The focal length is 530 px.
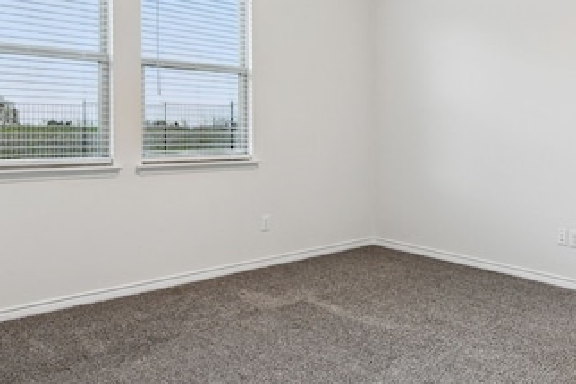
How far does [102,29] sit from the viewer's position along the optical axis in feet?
11.9

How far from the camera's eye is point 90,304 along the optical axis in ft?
12.2

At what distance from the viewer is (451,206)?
4.37 m

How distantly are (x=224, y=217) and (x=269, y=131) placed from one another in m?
0.78

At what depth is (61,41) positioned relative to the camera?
3.49 metres

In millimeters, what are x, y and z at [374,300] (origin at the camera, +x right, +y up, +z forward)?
(587, -709, 3541)

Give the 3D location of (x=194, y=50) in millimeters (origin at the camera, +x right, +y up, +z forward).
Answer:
(-673, 1054, 4014)

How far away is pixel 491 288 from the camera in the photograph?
3.65m

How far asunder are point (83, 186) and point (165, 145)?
61 centimetres

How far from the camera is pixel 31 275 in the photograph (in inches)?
139

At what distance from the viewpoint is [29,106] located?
3.45 metres

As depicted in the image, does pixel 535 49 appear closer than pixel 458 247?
Yes

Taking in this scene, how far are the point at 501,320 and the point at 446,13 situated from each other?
253 centimetres

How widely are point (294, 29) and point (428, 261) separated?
2275mm

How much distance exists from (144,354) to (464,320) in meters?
1.75

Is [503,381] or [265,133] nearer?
[503,381]

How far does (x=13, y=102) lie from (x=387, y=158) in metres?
2.98

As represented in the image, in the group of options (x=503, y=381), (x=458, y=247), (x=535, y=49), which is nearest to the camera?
(x=503, y=381)

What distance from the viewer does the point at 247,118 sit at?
4347 millimetres

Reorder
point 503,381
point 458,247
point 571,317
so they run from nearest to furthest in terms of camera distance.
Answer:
point 503,381, point 571,317, point 458,247

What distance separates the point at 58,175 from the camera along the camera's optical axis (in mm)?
3555

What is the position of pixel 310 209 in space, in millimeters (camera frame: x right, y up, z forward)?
(219, -146, 4728)

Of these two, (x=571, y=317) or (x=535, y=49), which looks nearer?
(x=571, y=317)
